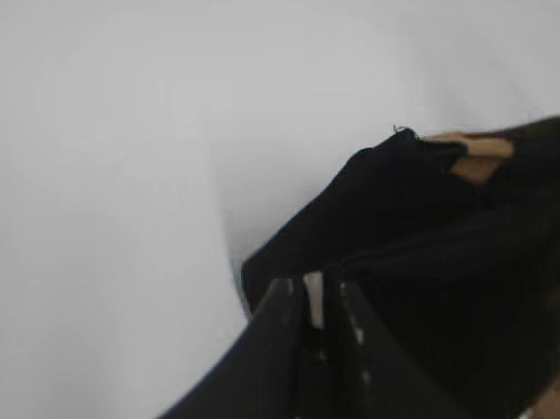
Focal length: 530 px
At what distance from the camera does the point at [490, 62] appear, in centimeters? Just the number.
54
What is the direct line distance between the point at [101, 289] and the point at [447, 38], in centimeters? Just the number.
43
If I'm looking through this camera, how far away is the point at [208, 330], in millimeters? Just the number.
305
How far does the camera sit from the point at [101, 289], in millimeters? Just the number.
300
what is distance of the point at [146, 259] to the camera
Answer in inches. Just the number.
12
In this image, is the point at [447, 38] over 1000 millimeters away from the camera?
no
